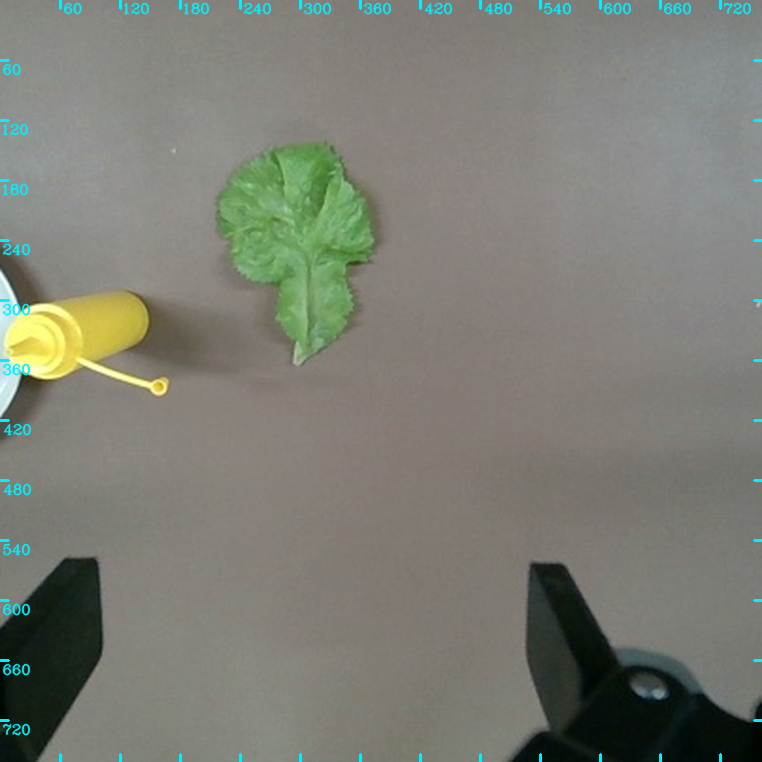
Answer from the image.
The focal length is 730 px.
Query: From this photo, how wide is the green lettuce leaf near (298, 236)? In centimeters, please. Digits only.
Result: 10.6
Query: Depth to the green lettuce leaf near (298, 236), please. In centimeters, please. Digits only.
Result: 56.9
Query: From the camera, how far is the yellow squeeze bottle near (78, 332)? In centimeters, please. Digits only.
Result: 45.9
